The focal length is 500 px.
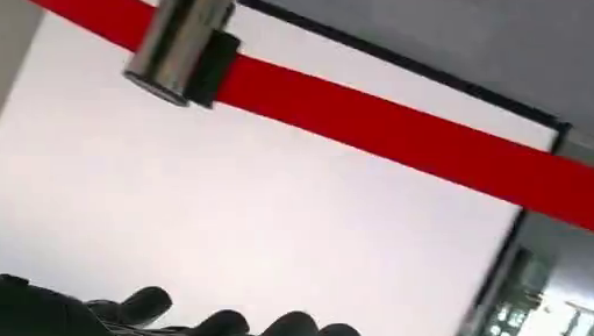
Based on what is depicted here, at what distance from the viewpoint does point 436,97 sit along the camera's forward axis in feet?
8.12

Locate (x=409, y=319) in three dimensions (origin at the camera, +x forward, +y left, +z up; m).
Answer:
(2.702, -0.582, -0.797)

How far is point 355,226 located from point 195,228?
2.782 ft

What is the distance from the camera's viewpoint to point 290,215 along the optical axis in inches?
105.70

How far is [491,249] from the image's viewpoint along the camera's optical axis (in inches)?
106.47

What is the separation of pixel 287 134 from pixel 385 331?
1.16 meters

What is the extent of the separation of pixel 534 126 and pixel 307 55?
42.88 inches

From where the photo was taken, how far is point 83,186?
2.69m

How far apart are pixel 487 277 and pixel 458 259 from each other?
164 mm

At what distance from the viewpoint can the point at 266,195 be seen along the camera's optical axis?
105.62 inches

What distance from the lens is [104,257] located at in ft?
8.83

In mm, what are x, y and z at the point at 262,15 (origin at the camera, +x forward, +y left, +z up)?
(2477, 177, 735)

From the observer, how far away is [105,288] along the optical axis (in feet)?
8.83

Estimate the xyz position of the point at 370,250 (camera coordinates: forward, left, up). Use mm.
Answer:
(2692, -373, -435)

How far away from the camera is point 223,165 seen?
8.788ft

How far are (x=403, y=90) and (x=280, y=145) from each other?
0.66 meters

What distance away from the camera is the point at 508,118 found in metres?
2.48

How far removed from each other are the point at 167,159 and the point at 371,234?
3.777ft
